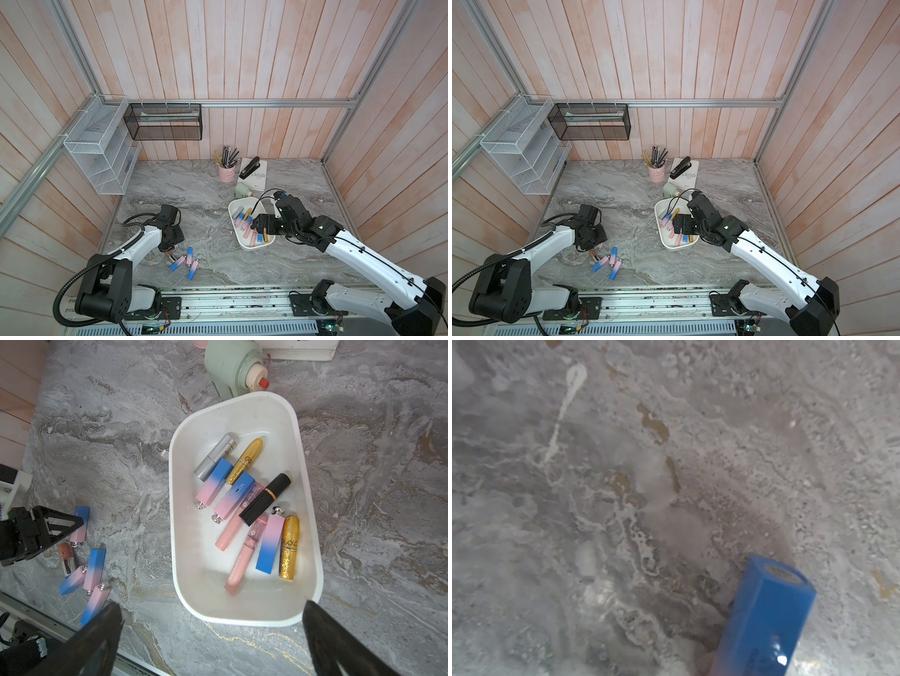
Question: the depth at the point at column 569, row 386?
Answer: 9.2 centimeters

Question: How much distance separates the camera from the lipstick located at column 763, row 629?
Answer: 8.0 centimeters

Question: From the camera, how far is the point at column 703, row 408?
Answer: 9.0 centimeters

